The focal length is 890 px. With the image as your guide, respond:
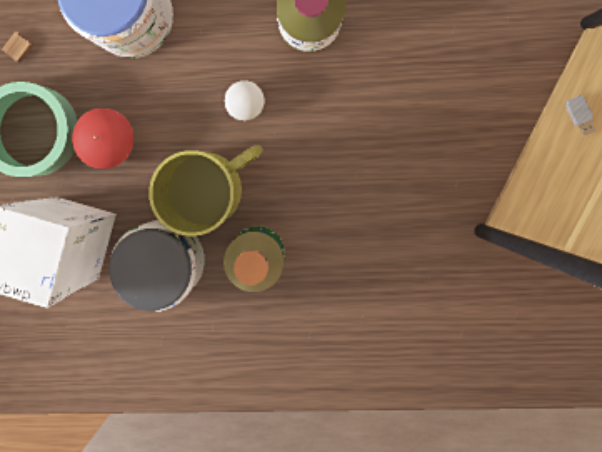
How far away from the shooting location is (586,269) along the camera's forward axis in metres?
0.576

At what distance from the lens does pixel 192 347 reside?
940 millimetres

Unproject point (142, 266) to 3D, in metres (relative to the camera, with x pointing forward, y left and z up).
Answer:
(0.834, 0.150, -0.038)

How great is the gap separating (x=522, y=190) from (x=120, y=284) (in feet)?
1.343

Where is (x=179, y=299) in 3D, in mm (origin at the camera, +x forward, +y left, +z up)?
(854, 118, -71)

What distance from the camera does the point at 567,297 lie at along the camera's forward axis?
0.937 metres

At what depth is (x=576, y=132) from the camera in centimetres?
91.2

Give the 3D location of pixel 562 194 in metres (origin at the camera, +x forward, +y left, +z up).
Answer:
(0.916, -0.259, 0.032)

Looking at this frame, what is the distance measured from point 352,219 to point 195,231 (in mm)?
178

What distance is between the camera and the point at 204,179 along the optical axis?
0.924m

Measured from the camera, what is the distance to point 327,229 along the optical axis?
93.2 cm

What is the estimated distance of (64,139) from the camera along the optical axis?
2.876 ft

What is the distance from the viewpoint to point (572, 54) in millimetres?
916

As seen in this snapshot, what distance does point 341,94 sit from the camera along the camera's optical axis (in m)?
0.922
